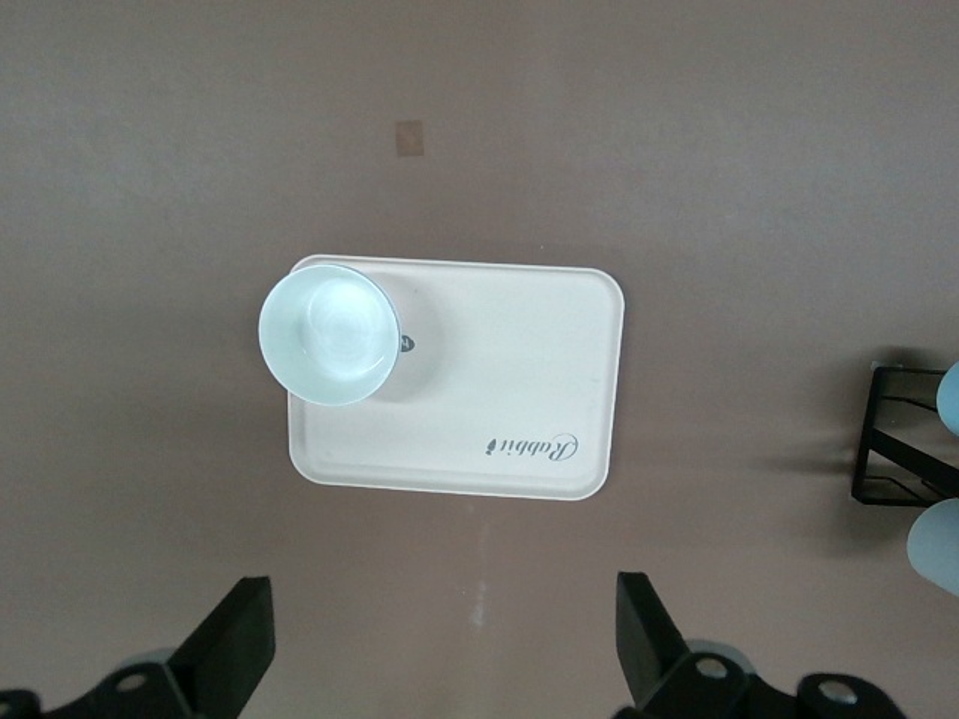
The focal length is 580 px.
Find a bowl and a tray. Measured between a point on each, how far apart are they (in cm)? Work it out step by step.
Bowl: at (330, 334), depth ~ 52.9 cm
Tray: at (510, 375), depth ~ 54.4 cm
Offset in the image plane ~ 16.9 cm
Depth offset = 54.4 - 52.9 = 1.5 cm
Distance = sqrt(offset in the image plane**2 + depth offset**2) = sqrt(16.9**2 + 1.5**2) = 17.0 cm
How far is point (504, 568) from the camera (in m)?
0.586
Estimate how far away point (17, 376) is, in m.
0.569
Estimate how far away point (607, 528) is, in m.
0.571
